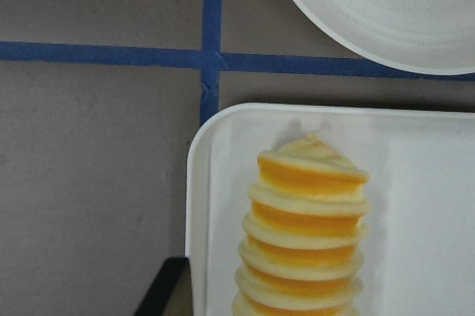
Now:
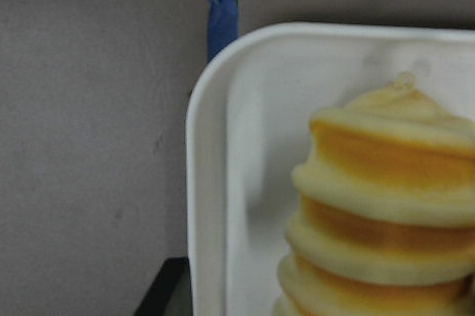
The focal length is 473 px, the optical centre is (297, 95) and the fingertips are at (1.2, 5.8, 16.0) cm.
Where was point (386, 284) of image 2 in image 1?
[294, 248]
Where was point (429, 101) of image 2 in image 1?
[325, 147]
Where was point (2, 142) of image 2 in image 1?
[65, 174]
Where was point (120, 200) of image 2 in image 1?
[141, 210]
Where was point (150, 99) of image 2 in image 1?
[163, 145]
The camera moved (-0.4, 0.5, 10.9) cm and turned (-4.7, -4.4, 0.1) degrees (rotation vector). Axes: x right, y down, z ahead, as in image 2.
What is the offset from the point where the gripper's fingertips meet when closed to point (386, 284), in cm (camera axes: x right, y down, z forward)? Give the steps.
Match in image 1: (294, 248)
Lens distortion: small
Without the rotation = (294, 248) rotated by (4.7, 4.4, -0.1) degrees = (330, 206)
Parallax in y = 206 - 284 = -78 px
Pixels from centre = 206 - 95 = 111 px
Depth = (focal length · move down - pixels from centre · move ahead) / parallax = (473 · 0.5 - 111 · 10.9) / (-78) = (236.5 - 1209.9) / (-78) = -973.4 / (-78) = 12.5 cm
Right of the camera = (x - centre x) · depth / focal length = (386 - 297) · 12.5 / 473 = 2.4 cm
Down from the camera = (y - centre y) · depth / focal length = (284 - 95) · 12.5 / 473 = 5.0 cm
From the fingertips = (right, down, depth) - fingertips = (2.4, 5.0, 12.5) - (1.2, 5.8, 16.0) = (1.2, -0.8, -3.5) cm
Would closing now pinch that exact spot? maybe
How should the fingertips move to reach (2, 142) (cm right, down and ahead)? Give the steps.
Match in image 1: (65, 174)
Lens distortion: small
Without the rotation = (65, 174) rotated by (4.7, 4.4, -0.1) degrees = (111, 133)
Parallax in x = 111 - 2 = 109 px
Pixels from centre = 111 - 297 = -186 px
Depth = (focal length · move right - pixels from centre · move ahead) / parallax = (473 · (-0.4) - (-186) · 10.9) / 109 = (-189.2 - (-2027.4)) / 109 = 1838.2 / 109 = 16.9 cm
Right of the camera = (x - centre x) · depth / focal length = (2 - 297) · 16.9 / 473 = -10.5 cm
Down from the camera = (y - centre y) · depth / focal length = (142 - 95) · 16.9 / 473 = 1.7 cm
From the fingertips = (right, down, depth) - fingertips = (-10.5, 1.7, 16.9) - (1.2, 5.8, 16.0) = (-11.7, -4.1, 0.9) cm
Would closing now pinch that exact spot? no
